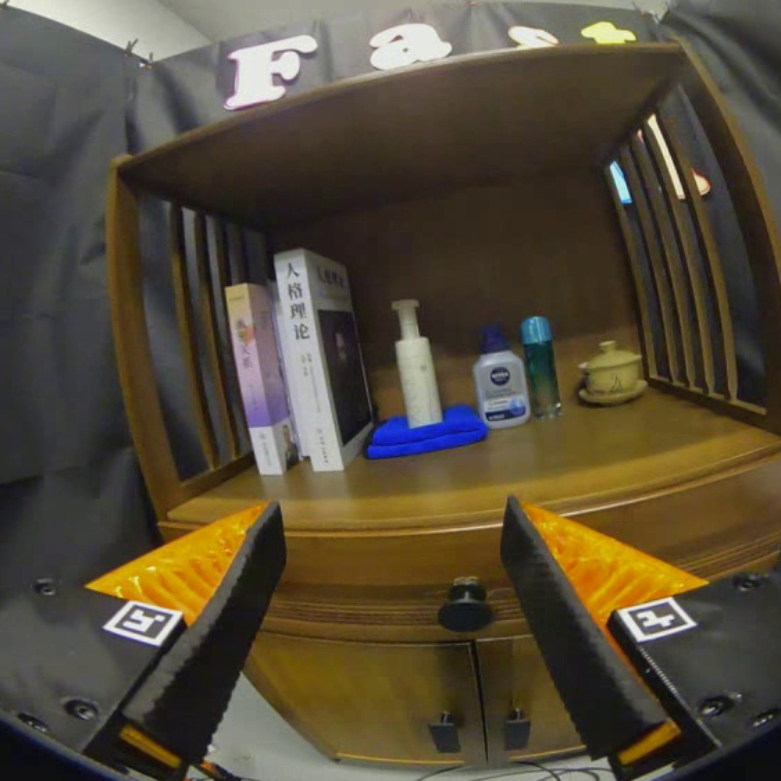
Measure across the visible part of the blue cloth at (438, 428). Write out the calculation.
Actual size ≈ 13.5 cm
Edges: (370, 442), (481, 420)
Apparent size = √((481 - 370)² + (442 - 420)²) = 113 px
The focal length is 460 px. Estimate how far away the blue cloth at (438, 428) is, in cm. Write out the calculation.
Depth = focal length · actual size / apparent size = 460 · 13.5 / 113 = 55.0 cm
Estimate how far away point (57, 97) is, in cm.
83.4
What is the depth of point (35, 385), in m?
0.704
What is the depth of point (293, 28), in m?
1.169
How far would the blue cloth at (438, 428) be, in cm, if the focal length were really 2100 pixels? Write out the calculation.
Depth = focal length · actual size / apparent size = 2100 · 13.5 / 113 = 250.9 cm
